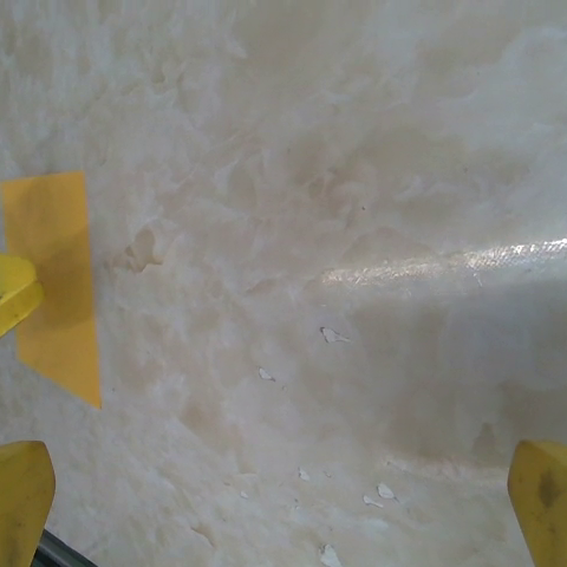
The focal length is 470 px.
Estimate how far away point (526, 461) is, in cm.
8.8
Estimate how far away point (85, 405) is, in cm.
40.9
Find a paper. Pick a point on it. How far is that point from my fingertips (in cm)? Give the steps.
Where the fingertips would meet: pixel (282, 464), depth ≈ 9.3 cm
Paper: pixel (44, 207), depth ≈ 41.6 cm
Forward = object depth − fingertip depth = 41.6 − 9.3 = 32.3 cm
Right of the fingertips ≈ -21.2 cm
Down from the fingertips ≈ -10.8 cm
Total distance = √(forward² + right² + down²) = √(32.3² + (-21.2)² + (-10.8)²) = 40.1 cm
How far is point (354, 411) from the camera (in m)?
0.210
